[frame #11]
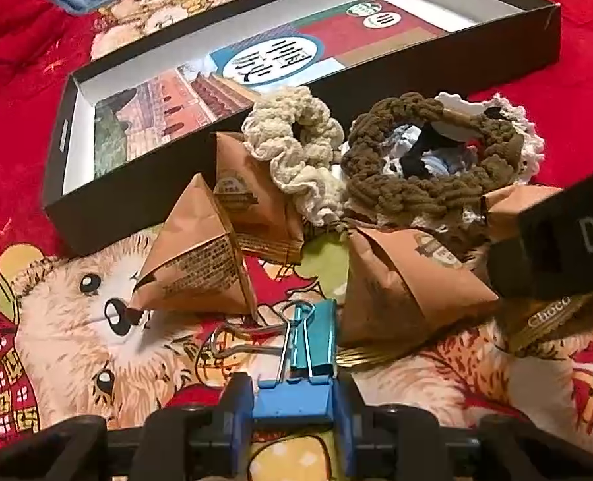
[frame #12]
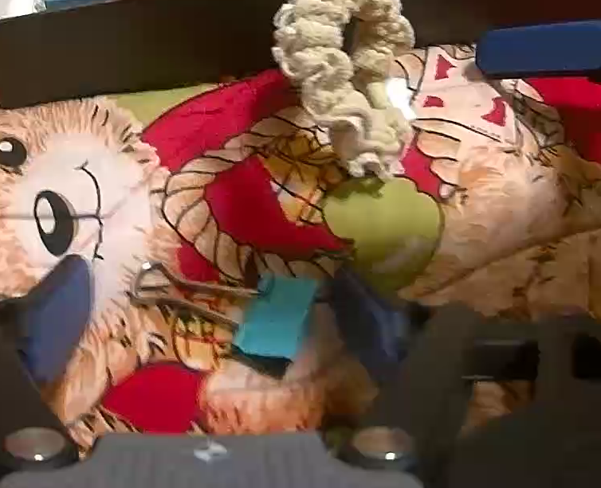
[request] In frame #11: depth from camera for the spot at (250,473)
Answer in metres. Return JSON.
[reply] {"estimate_m": 0.148}
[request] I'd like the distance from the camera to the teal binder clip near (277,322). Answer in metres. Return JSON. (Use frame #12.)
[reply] {"estimate_m": 0.159}
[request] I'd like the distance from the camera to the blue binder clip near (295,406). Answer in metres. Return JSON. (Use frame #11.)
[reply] {"estimate_m": 0.150}
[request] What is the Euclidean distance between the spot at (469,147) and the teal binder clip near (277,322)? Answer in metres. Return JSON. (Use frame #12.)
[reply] {"estimate_m": 0.094}
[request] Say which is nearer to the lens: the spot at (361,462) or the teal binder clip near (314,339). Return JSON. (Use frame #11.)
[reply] {"estimate": "spot at (361,462)"}
